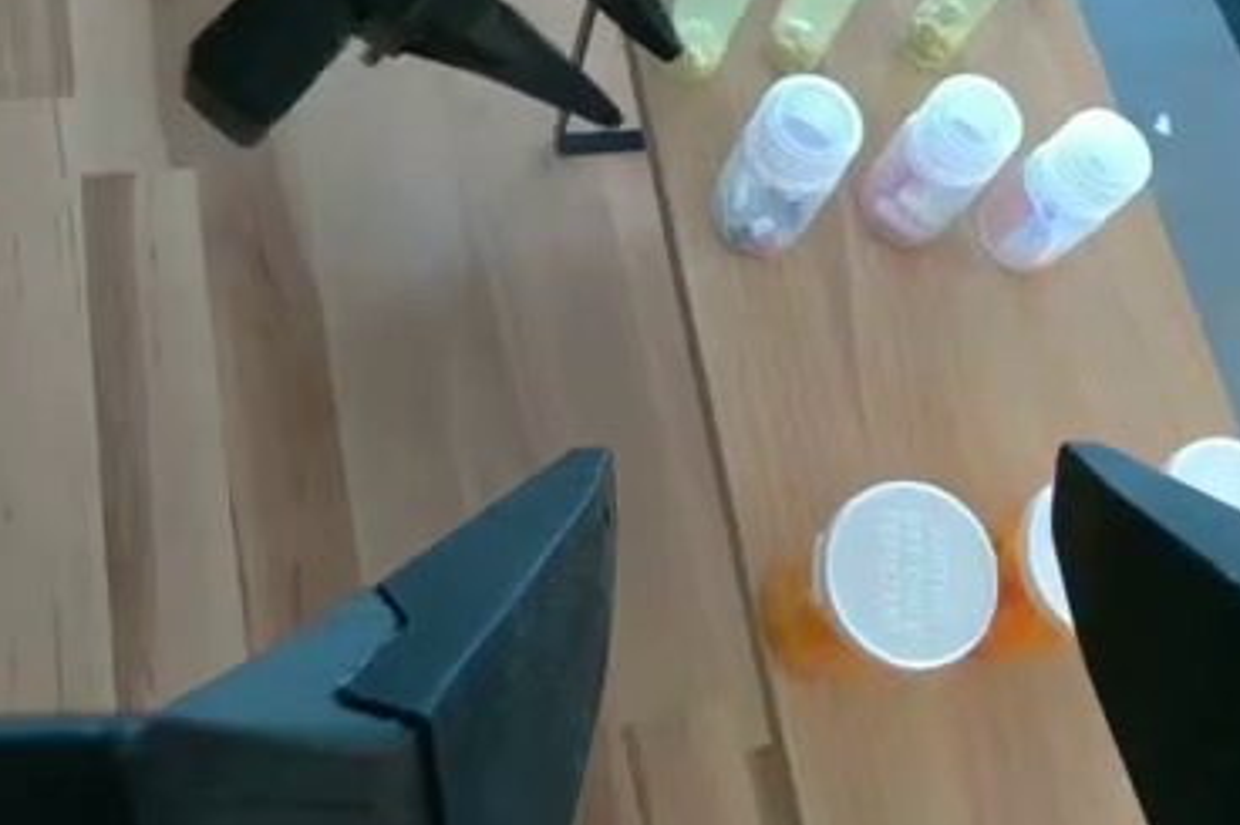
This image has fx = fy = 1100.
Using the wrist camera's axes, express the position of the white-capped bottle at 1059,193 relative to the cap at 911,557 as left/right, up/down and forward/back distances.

6.1 centimetres to the right, then 9.8 centimetres up, then 8.7 centimetres forward

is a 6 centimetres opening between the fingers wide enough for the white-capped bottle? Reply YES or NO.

YES

